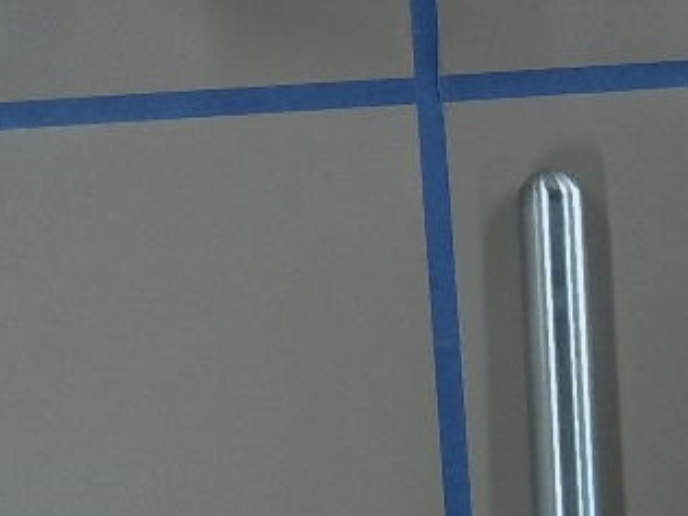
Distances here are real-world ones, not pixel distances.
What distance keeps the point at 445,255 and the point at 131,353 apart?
0.12 m

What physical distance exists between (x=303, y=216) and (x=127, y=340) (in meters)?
0.08

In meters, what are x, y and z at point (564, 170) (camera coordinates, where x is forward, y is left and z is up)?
(0.370, -0.082, 0.032)

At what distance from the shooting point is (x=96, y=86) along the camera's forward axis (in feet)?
1.23

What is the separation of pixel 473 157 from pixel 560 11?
6.3cm

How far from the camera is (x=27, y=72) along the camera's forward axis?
374 mm

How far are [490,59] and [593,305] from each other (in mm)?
99

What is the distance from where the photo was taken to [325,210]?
1.223 feet

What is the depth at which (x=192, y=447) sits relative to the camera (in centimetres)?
37.6

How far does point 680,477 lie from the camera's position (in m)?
0.37

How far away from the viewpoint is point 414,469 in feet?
1.23

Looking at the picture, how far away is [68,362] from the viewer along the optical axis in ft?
1.24

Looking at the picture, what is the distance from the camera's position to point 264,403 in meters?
0.38

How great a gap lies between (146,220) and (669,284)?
194 millimetres

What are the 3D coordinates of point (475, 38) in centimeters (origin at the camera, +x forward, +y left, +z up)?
(37.0, -4.8, 8.1)

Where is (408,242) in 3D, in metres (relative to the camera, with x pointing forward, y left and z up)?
(0.372, -0.024, 0.006)

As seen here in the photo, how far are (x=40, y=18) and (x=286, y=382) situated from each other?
15.9cm

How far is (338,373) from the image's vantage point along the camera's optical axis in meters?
0.37
